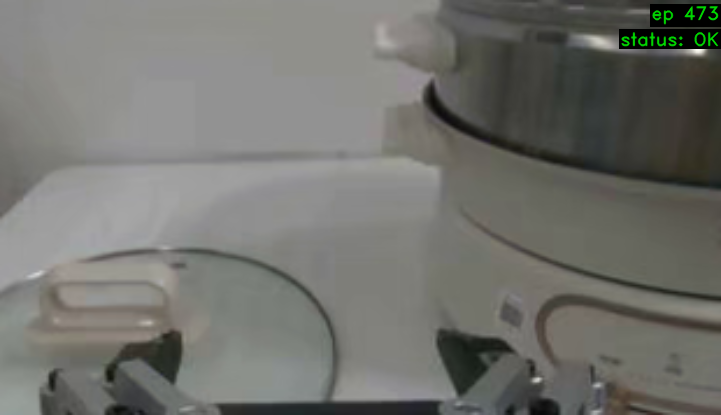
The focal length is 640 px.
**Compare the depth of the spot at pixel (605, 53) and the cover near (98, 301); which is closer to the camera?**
the spot at pixel (605, 53)

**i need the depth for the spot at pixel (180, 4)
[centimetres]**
65.9 centimetres

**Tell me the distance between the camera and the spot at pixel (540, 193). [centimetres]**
32.9 centimetres

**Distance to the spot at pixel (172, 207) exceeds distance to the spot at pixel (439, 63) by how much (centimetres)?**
25.8 centimetres

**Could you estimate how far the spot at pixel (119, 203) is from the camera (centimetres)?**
62.8 centimetres

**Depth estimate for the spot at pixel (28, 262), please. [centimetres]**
52.2 centimetres

